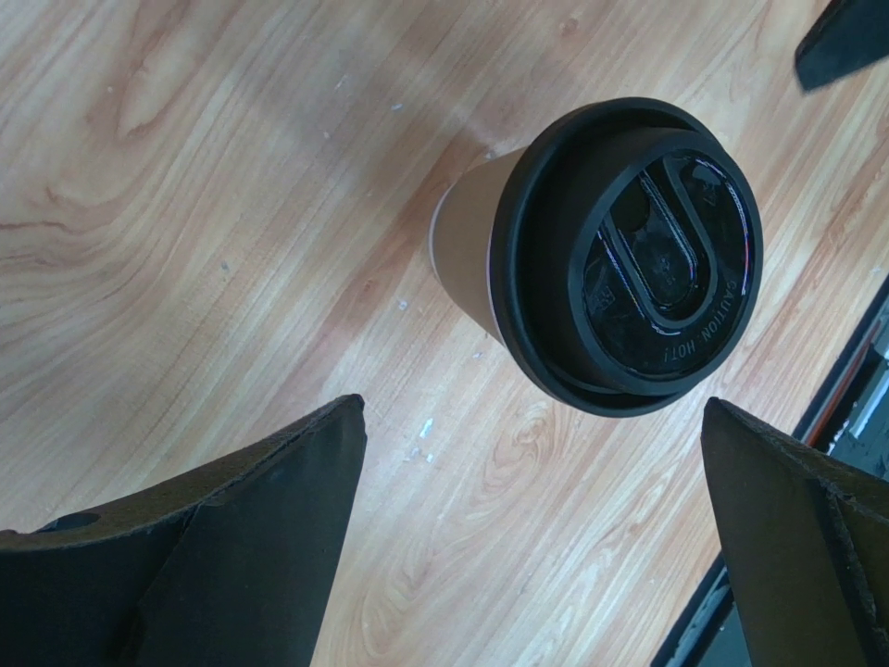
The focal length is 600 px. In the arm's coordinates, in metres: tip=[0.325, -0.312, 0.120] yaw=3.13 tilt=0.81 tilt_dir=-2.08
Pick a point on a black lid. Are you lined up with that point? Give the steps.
Black lid: pixel (627, 232)
Spot straight below the gripper: (413, 339)
Error right in the image ≈ 0.026 m
Error up in the image ≈ 0.045 m
Image right, in the arm's axes = (cos(yaw), sin(yaw)) = (cos(3.13), sin(3.13)) = (-1.000, 0.012)
Image up, in the arm's axes = (-sin(yaw), cos(yaw)) = (-0.012, -1.000)
Move = error right × image right + error up × image up = 0.026 × (-1.000, 0.012) + 0.045 × (-0.012, -1.000) = (-0.027, -0.045) m
Goal = tip + move = (0.325, -0.312) + (-0.027, -0.045) = (0.298, -0.357) m
Length of the move = √((-0.027)² + (-0.045)²) = 0.052 m
Lined up (within 0.02 m)? 0.052 ≥ 0.02, so no
